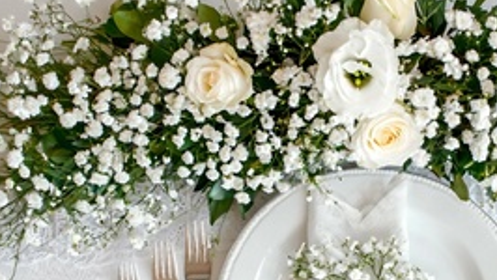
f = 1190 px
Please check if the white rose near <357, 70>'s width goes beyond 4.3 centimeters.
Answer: Yes
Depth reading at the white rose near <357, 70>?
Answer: About 98.7 centimeters
